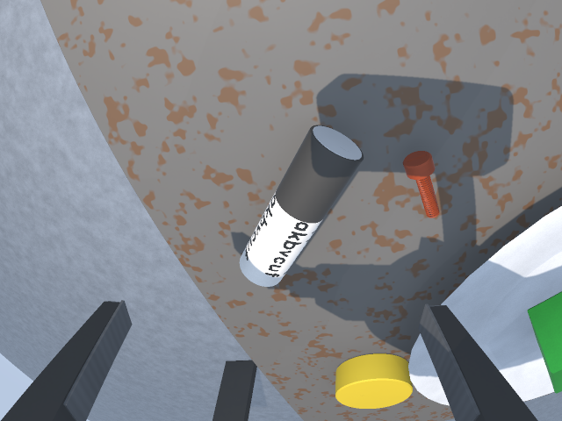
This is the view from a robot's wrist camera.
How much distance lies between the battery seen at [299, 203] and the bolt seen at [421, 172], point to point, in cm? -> About 4.5 centimeters.
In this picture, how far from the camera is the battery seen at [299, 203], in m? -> About 0.119 meters.
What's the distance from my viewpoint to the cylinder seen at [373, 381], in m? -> About 0.193 meters.
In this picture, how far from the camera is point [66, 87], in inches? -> About 38.7 inches.
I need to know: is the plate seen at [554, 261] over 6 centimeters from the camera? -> Yes.
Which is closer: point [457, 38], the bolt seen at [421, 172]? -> Point [457, 38].
